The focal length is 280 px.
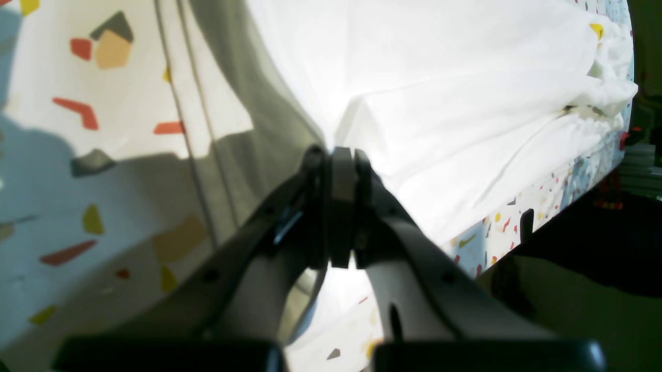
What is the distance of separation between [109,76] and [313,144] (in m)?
0.076

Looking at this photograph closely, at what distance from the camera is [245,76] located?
0.113 meters

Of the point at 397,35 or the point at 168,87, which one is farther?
the point at 397,35

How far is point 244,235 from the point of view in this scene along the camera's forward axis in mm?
79

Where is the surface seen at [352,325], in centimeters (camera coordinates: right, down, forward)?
(1.0, 7.9, 16.2)

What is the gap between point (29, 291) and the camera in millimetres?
81

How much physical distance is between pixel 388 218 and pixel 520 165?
26.2 cm

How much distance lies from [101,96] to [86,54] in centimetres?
1.2

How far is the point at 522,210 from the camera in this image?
0.995ft

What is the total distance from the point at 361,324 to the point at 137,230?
129mm

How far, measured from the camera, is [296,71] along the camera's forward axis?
124mm

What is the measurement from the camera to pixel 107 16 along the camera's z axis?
0.086 m

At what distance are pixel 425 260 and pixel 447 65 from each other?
0.541ft

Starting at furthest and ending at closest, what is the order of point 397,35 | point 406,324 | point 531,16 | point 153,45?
point 531,16 → point 397,35 → point 153,45 → point 406,324

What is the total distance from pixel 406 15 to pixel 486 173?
0.148 meters

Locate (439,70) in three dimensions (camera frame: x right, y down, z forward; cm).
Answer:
(6.8, -7.8, 18.4)

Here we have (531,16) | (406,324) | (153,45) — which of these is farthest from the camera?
(531,16)

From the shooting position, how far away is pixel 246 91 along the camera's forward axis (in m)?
0.114

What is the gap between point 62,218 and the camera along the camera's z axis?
0.084 meters

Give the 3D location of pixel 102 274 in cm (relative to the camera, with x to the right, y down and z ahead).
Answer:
(-7.7, 2.8, 9.2)

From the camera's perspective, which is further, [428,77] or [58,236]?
[428,77]

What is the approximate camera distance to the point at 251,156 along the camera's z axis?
0.119 m

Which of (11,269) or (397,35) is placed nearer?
(11,269)
